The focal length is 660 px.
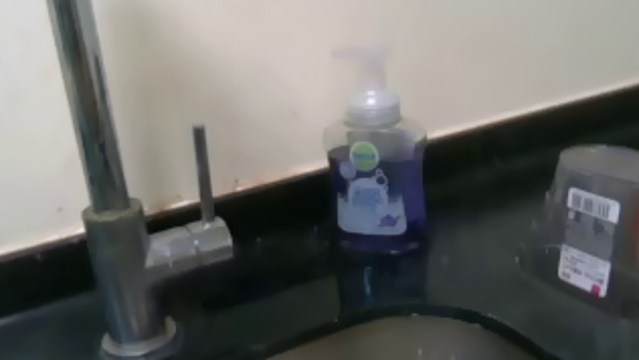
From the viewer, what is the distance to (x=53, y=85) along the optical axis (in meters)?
0.466

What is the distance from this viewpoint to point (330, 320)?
1.473 ft

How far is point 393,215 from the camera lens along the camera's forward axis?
52.8 centimetres

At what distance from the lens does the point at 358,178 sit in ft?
1.715

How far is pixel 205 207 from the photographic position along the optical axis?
438 mm

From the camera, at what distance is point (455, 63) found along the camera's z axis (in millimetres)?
653

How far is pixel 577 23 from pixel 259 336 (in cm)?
50.7

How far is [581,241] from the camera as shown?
43.8 centimetres

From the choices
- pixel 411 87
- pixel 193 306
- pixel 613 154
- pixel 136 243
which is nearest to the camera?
pixel 136 243

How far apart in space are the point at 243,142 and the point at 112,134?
0.177m

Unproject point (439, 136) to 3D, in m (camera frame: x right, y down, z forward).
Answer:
(0.118, -0.042, 0.661)

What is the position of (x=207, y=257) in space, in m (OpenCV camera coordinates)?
(-0.074, 0.051, 0.430)

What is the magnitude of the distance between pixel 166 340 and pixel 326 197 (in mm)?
219

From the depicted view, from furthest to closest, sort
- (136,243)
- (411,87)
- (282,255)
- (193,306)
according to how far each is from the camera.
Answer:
(411,87), (282,255), (193,306), (136,243)

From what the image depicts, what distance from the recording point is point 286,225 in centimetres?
58.0

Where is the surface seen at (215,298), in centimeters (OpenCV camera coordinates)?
(-7.7, 8.8, 48.3)

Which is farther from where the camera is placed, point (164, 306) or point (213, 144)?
point (213, 144)

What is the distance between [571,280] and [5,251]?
1.314 feet

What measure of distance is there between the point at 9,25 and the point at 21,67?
0.028 meters

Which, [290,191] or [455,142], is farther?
[455,142]

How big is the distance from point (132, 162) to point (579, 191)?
32.2 centimetres

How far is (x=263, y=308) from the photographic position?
46.8 cm

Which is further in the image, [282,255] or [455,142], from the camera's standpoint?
[455,142]
